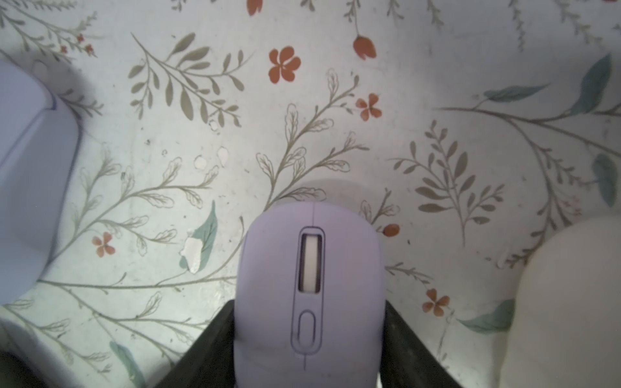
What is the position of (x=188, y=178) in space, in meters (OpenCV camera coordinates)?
(-0.061, -0.006, 0.111)

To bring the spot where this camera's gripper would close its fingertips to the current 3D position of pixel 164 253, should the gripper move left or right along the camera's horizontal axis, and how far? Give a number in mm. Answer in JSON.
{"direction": "left", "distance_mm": 74}

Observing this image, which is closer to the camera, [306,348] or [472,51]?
[306,348]

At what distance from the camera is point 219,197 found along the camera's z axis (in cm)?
11.0

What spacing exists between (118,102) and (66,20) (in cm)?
4.9

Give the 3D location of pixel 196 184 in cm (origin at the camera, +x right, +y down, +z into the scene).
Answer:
(-5.7, -0.3, 11.1)

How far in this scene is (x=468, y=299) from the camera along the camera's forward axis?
105 mm

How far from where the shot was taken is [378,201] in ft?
0.350

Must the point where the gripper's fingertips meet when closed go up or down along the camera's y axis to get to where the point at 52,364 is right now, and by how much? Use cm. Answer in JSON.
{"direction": "down", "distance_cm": 3.5}

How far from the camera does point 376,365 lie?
3.09 inches

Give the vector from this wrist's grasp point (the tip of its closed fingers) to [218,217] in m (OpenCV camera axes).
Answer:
(-0.046, -0.038, 0.015)

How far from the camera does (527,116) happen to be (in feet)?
0.336

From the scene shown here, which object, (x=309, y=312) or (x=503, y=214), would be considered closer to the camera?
(x=309, y=312)

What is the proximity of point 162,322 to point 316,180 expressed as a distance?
0.343ft

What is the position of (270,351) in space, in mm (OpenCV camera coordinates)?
(-13, 52, 76)

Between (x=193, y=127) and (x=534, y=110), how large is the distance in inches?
6.50

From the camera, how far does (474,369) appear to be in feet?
0.345

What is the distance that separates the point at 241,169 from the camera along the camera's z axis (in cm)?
11.0

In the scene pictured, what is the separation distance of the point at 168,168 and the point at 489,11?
172mm

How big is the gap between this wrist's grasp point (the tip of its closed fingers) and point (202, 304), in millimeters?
57

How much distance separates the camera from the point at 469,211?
104 millimetres

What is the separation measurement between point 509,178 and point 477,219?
23mm

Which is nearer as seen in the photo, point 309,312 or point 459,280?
point 309,312

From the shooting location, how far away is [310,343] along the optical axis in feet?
0.247

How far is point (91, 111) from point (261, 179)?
95 millimetres
